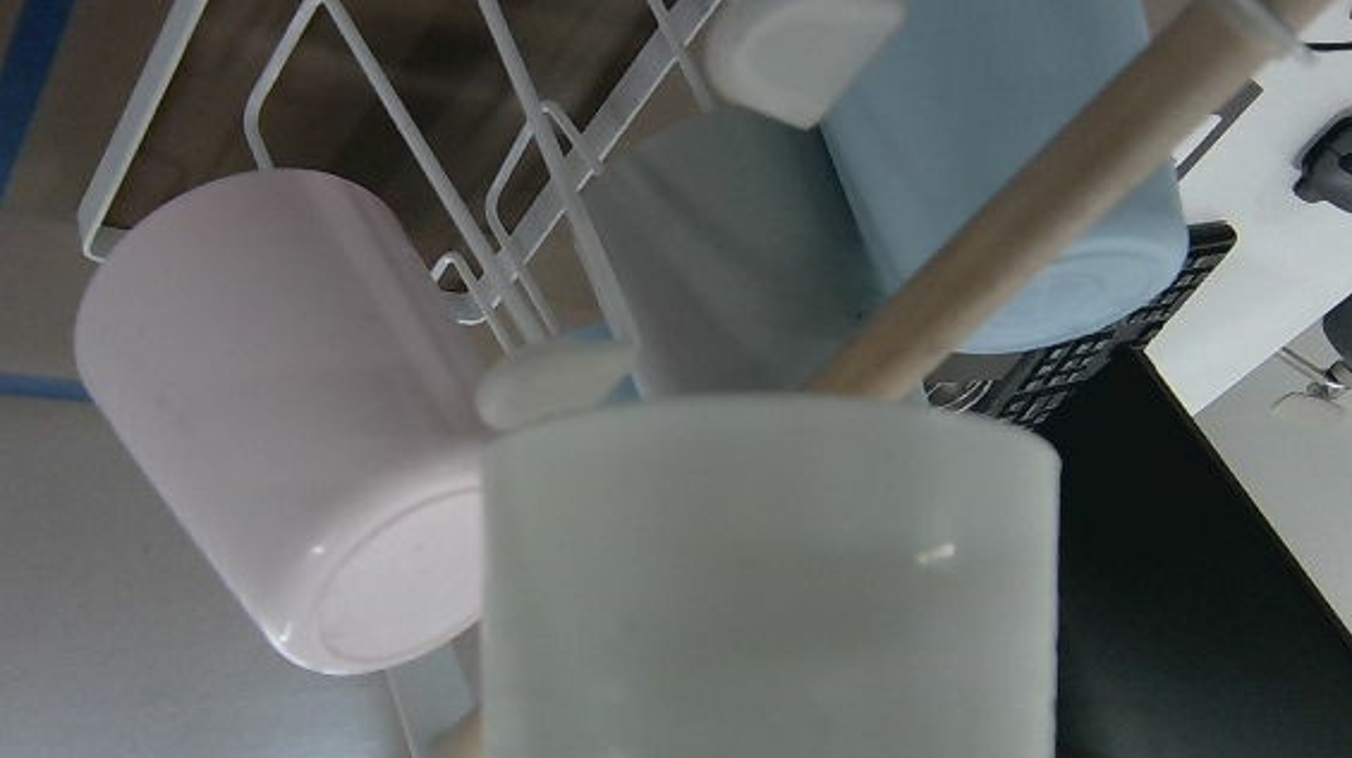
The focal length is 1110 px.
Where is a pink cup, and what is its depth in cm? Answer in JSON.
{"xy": [281, 424], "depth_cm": 19.1}
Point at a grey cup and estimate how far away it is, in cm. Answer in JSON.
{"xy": [711, 257], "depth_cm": 23.7}
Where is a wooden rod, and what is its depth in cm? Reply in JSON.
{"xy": [1082, 149], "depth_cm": 15.8}
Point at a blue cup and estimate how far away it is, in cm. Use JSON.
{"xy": [1011, 101], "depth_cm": 20.2}
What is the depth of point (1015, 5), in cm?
20.5
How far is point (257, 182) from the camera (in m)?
0.219
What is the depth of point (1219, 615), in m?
0.524
